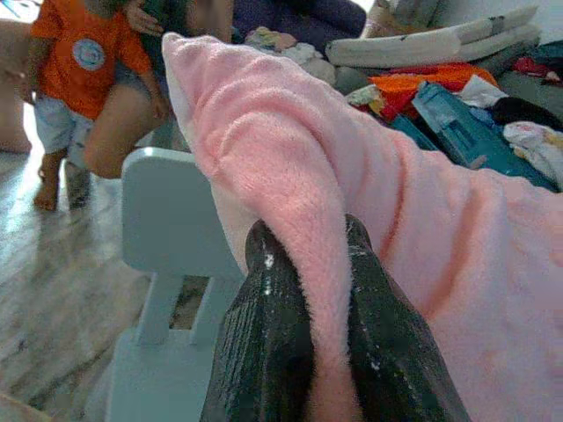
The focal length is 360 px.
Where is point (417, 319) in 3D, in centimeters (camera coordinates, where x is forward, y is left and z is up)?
(6.3, -2.4, -1.9)

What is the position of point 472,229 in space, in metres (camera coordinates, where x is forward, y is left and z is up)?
(0.132, -0.070, -0.006)

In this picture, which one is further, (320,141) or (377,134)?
(377,134)

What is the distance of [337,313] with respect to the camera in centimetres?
6.1

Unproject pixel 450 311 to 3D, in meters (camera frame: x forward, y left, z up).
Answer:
(0.105, -0.049, -0.029)

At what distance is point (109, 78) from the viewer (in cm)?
105.0

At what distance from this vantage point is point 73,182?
122.1cm

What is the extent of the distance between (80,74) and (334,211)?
1.157 m

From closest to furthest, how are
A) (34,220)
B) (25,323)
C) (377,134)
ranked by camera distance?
(377,134)
(25,323)
(34,220)

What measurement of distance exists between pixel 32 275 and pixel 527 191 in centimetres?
111.9

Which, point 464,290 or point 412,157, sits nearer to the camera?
point 464,290

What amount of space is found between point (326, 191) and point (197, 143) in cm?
6.1

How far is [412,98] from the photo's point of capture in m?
1.293

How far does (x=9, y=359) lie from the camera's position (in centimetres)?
80.8

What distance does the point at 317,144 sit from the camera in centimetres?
9.5

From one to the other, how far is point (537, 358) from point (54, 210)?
1296 millimetres

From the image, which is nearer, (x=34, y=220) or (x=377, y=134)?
(x=377, y=134)

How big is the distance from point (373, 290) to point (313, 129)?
0.052 metres

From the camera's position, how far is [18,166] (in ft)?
3.899

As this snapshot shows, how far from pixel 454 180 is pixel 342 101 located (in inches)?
2.41

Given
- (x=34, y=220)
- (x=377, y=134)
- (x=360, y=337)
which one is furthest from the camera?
(x=34, y=220)

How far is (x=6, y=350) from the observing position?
81.7 centimetres

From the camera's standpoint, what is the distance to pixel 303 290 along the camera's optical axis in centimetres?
6.3
